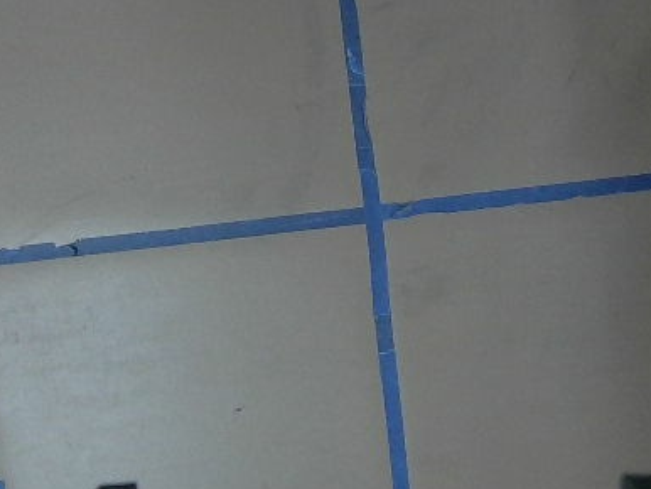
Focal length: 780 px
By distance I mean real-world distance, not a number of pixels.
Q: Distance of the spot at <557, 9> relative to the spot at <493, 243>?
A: My estimate is 0.144 m.
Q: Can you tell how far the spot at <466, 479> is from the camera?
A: 0.490 m or so.
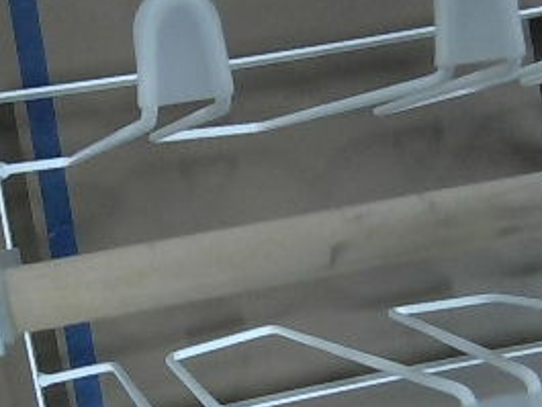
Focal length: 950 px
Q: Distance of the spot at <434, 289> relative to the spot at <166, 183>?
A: My estimate is 0.116 m.
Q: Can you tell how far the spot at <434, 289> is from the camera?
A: 0.384 m or so.
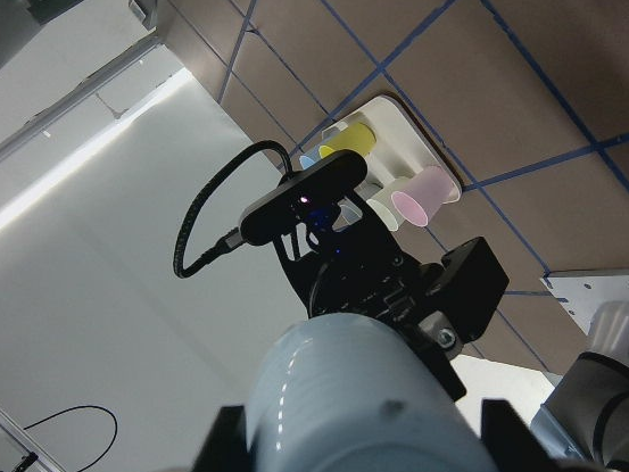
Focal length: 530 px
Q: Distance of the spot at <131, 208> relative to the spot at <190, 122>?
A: My estimate is 0.478 m.
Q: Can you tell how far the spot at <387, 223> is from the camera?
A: 0.996 m or so.
